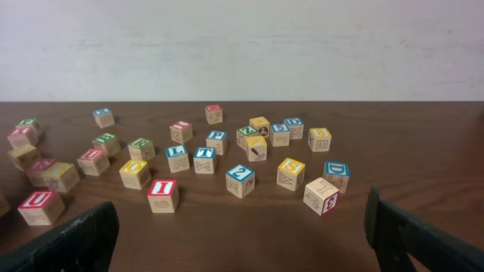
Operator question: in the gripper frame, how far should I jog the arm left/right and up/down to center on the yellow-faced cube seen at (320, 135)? 0.136 meters to the right and 0.104 meters down
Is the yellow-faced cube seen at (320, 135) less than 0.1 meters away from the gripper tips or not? no
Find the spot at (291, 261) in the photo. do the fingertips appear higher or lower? higher
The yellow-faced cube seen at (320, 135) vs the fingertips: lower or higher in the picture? higher
